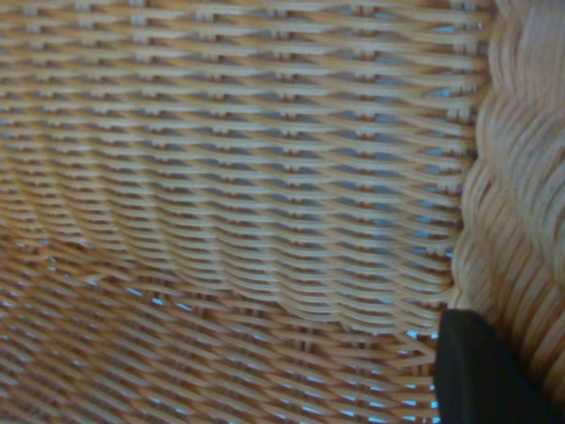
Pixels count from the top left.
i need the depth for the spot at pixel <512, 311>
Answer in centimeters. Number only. 11
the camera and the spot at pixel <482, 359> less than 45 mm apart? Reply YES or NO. NO.
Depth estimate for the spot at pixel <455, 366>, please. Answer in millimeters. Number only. 106
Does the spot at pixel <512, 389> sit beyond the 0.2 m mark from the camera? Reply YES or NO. NO.
